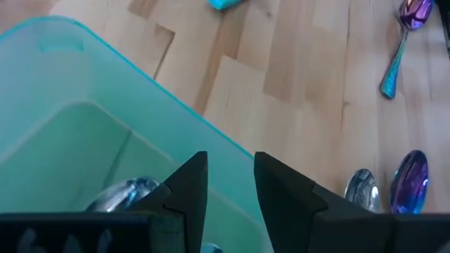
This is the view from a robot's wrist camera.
- How far above or below the gripper's pointing line is the iridescent spoon at column 410, row 182 in the wrist camera image? Roughly is fine.
- 7 cm down
- I want to know the distance between the gripper fingertips and the teal handle at column 390, row 79. Roughly is fine.
- About 27 cm
- how far sideways is the iridescent spoon at column 410, row 182 from the tool tip
Roughly is fine.
- 16 cm right
- Tell me the distance from the viewpoint to the iridescent spoon at column 410, row 182. Roughly is fine.
- About 21 cm
